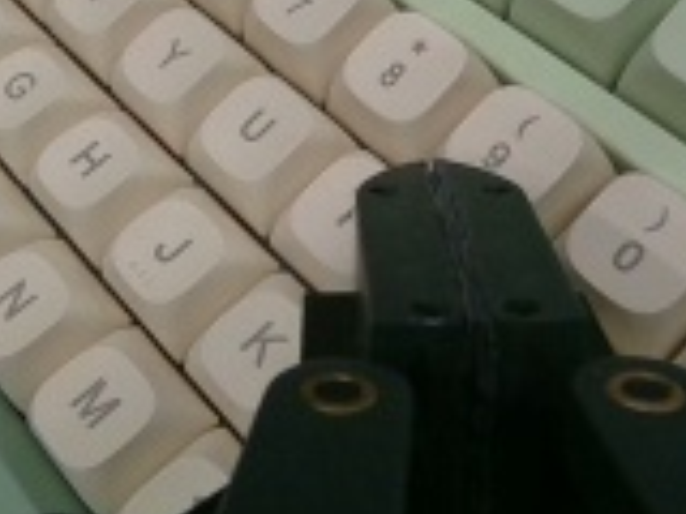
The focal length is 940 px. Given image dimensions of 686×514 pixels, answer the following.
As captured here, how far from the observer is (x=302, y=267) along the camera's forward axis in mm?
118

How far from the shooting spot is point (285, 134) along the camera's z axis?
12.2 centimetres

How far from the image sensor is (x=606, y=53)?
0.118m

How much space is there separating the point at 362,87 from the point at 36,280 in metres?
0.049

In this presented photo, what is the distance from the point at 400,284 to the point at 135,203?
5.8 cm

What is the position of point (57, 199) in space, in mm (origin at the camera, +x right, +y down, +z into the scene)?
(-38, -8, 125)

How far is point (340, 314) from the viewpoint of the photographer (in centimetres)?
8.5

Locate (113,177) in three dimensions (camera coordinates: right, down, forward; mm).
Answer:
(-31, -11, 125)

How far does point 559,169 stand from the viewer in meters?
0.109

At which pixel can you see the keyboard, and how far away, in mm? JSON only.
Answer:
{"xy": [87, 32], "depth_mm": 138}

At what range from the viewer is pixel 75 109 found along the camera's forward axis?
0.132 meters

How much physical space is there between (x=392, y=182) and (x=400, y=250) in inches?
0.58

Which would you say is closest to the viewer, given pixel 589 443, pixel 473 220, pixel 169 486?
pixel 589 443

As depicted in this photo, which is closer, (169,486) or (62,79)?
(169,486)

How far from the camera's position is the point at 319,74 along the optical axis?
0.415 ft

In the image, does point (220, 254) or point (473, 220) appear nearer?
point (473, 220)

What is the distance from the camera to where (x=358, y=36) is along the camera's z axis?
12.6 cm
